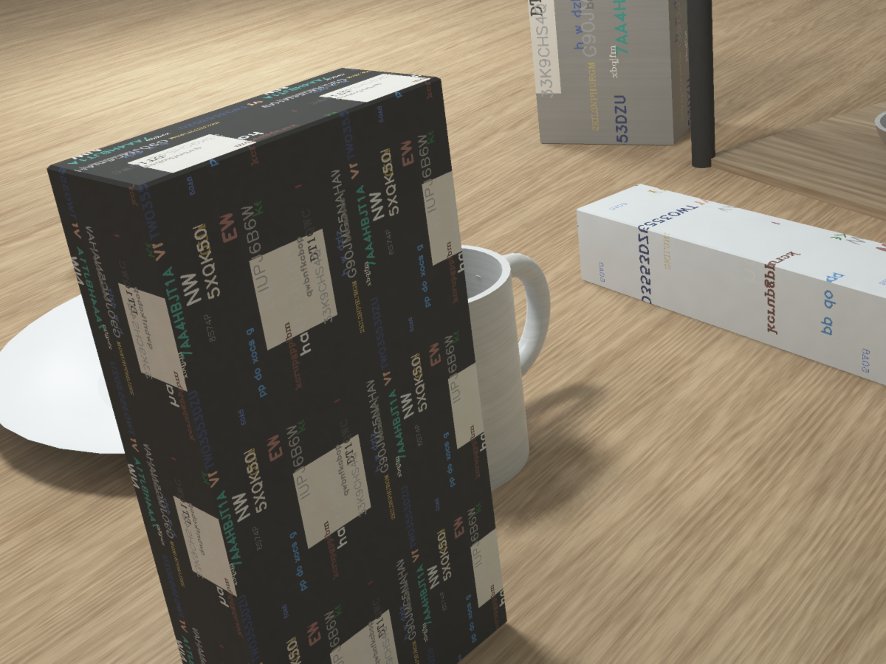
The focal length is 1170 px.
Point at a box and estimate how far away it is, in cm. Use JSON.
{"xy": [296, 372], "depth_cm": 28.5}
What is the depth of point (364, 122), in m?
0.284
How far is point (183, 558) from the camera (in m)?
0.299
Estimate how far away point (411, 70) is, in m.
1.118
